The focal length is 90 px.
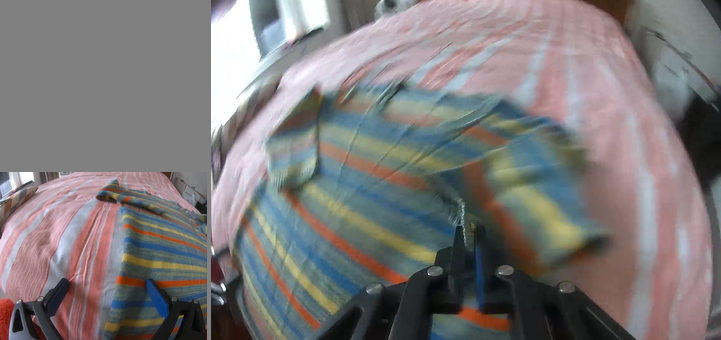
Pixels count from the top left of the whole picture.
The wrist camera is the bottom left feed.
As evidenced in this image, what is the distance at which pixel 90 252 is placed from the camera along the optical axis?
13.5 cm

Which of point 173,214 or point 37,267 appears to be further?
point 173,214

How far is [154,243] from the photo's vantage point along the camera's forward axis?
0.481 feet

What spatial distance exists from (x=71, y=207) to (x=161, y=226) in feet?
0.746

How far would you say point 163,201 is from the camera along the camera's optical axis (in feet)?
1.031

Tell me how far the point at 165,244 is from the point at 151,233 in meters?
0.035

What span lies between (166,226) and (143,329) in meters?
0.221

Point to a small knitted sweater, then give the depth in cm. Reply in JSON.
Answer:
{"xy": [166, 250], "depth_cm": 14.0}

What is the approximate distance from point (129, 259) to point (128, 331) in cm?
9.3

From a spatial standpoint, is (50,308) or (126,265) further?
(126,265)

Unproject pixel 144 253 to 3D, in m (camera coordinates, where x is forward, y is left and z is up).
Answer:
(0.133, -0.062, 0.004)

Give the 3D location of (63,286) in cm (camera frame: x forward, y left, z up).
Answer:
(9.3, 4.5, -3.4)

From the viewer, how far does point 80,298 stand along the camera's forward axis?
100mm

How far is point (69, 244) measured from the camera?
0.459 feet

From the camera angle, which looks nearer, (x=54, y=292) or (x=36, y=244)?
(x=54, y=292)

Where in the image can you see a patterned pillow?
[18, 199]

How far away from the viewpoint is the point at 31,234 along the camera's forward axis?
0.159 metres

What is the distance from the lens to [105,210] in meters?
0.202

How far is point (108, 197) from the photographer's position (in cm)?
23.1
